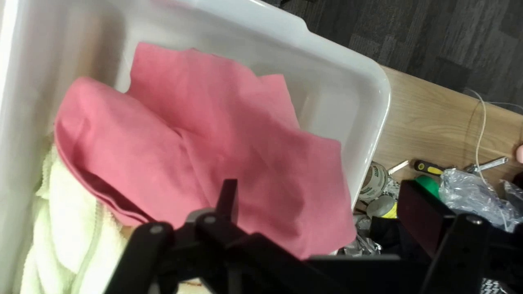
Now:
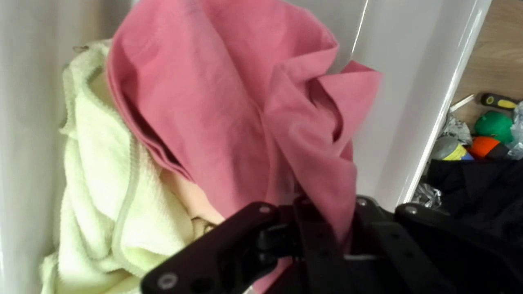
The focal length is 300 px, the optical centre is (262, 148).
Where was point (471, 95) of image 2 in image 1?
[406, 161]
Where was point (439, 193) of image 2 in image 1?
[379, 247]
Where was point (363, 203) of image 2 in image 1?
on the gripper
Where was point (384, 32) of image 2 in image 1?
[317, 122]
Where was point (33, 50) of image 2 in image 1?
[26, 130]
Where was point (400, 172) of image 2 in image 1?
hidden
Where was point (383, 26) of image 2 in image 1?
[316, 117]
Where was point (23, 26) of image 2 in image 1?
[23, 114]
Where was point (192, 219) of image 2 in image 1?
hidden
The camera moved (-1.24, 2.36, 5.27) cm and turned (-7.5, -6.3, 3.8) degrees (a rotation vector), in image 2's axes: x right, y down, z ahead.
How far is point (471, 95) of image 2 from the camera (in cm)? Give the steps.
Same point in image 1: (406, 161)
Lens distortion: small
With the camera's turn undone = (406, 161) rotated by (7.5, 6.3, -3.8) degrees = (449, 110)
Shift in x = 449 - 471 = -22 px
Pixels from centre = 449 - 262 = 187 px
Depth = (focal length * move right - pixels from centre * move ahead) / shift = (300 * (-1.24) - 187 * 5.27) / (-22) = (-372 - 985.49) / (-22) = -1357.49 / (-22) = 61.7 cm
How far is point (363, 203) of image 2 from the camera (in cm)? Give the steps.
Same point in image 1: it moves with the camera, so can't triangulate
Depth by eye ≈ 12.8 cm
